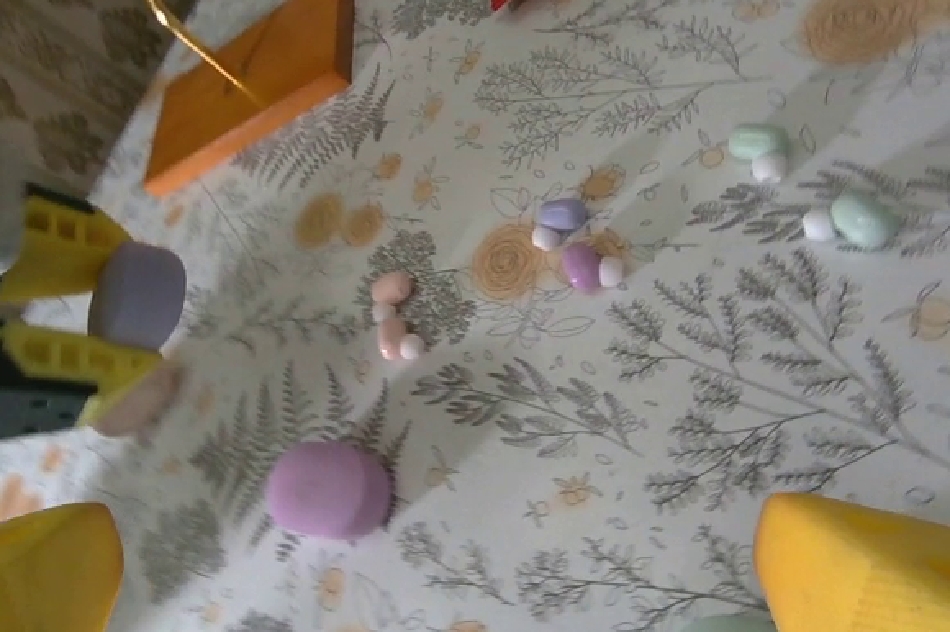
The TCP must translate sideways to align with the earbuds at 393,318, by 0.7 in to the left.
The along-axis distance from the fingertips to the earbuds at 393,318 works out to 8.3 in.
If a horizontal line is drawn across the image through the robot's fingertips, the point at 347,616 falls below it.
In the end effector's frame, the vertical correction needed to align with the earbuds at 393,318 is 3.0 in down.
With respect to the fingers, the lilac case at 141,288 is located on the left.
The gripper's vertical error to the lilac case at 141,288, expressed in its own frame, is 1.3 in down.
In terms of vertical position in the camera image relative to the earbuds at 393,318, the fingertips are further down.
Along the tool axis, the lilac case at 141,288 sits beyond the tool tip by 6.0 in.
